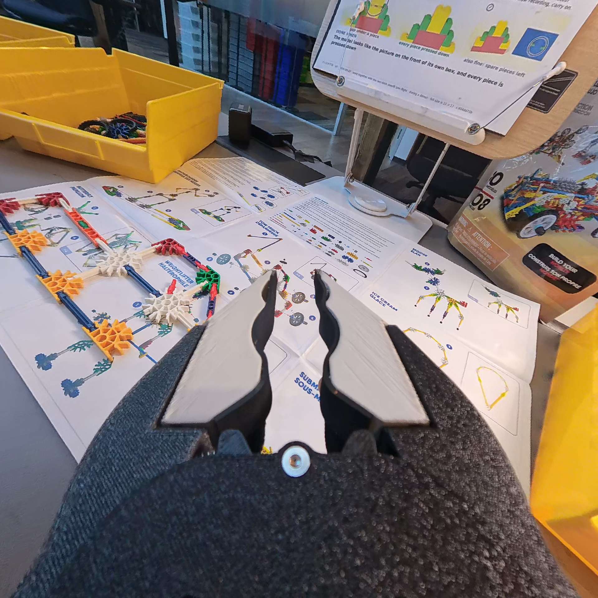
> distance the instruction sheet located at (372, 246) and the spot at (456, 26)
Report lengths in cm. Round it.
approx. 27 cm
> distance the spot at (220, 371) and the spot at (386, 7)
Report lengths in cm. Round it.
approx. 49 cm
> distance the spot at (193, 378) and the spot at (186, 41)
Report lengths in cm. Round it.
approx. 654 cm
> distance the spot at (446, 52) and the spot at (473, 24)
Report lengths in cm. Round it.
approx. 3 cm
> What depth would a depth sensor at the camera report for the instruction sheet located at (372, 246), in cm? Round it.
approx. 38 cm
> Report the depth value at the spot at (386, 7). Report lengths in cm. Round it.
approx. 32 cm
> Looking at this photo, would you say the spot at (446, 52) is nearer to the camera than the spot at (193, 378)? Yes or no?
no
